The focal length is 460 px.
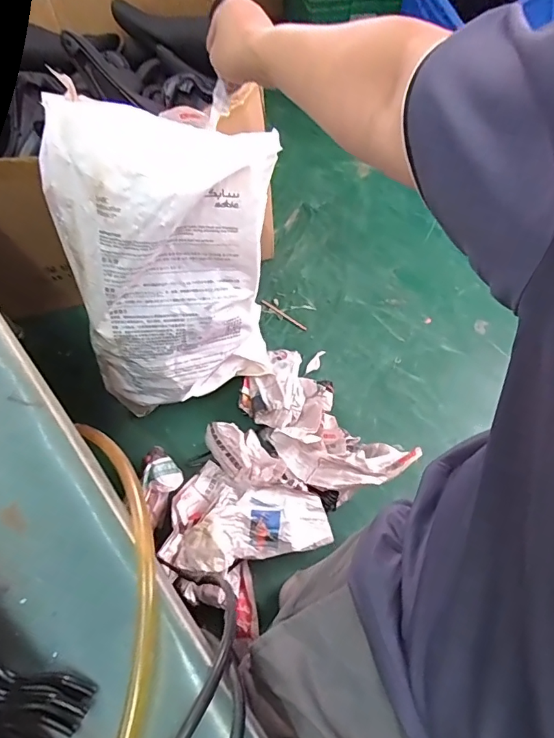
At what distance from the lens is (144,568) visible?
0.326 meters

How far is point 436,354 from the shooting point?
126.5cm

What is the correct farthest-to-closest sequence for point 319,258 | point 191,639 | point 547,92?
point 319,258
point 191,639
point 547,92

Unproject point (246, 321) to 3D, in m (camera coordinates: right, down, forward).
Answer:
(-0.061, -0.096, 0.923)

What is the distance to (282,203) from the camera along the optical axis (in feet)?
4.975

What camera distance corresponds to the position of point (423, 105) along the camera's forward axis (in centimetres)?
24.9

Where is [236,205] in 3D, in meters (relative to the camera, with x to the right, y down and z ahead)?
(-0.068, -0.270, 0.757)

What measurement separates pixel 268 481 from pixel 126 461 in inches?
23.54

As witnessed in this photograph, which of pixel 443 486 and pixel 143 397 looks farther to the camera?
pixel 143 397

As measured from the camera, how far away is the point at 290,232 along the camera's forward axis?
1.445 meters

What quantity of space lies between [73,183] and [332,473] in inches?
29.43

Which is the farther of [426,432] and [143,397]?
[426,432]

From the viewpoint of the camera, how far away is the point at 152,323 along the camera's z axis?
2.834ft

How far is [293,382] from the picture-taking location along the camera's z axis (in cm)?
111.5

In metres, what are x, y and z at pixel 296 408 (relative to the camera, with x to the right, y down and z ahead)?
(0.047, 0.094, 1.098)

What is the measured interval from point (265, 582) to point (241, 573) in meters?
0.058

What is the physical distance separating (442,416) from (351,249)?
1.972 ft

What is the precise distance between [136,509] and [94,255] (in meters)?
0.548

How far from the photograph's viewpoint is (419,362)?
1260 mm

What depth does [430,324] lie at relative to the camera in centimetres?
130.8

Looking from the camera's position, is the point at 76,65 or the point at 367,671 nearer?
the point at 367,671

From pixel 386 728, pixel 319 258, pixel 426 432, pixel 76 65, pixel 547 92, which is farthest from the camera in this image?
pixel 319 258

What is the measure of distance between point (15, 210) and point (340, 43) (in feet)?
2.803
